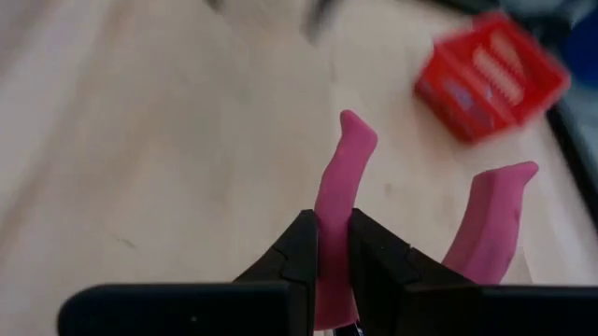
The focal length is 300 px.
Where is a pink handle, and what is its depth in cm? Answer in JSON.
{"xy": [341, 177], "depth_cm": 9.9}
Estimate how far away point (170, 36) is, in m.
0.253
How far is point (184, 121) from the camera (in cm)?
22.2
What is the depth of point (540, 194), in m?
0.307
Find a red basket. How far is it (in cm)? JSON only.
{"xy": [497, 64], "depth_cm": 33.7}
